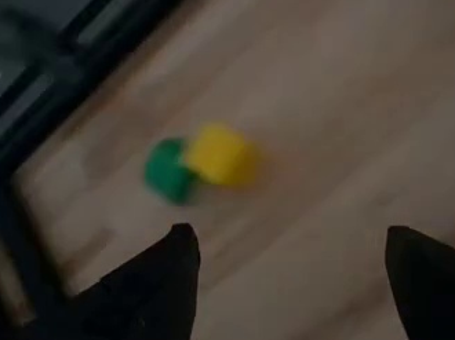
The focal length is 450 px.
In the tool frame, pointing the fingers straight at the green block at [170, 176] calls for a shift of 6.6 centimetres left and 4.2 centimetres down.
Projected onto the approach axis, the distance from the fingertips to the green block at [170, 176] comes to 16.5 centimetres.
